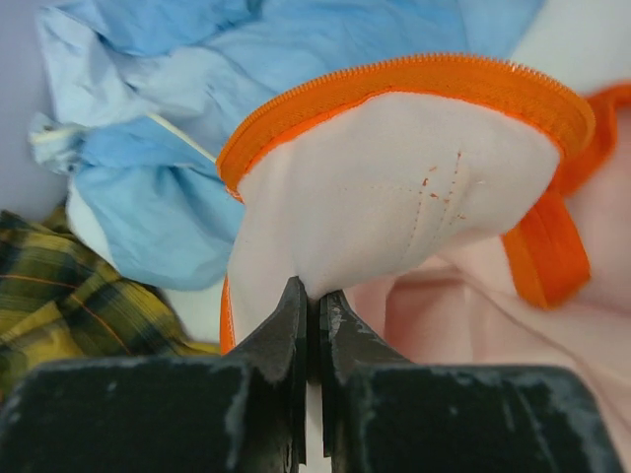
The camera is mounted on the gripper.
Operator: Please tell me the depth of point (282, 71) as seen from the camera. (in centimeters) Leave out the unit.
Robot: 42.4
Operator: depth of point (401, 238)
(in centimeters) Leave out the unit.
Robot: 13.2
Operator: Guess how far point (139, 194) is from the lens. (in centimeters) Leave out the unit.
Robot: 39.7
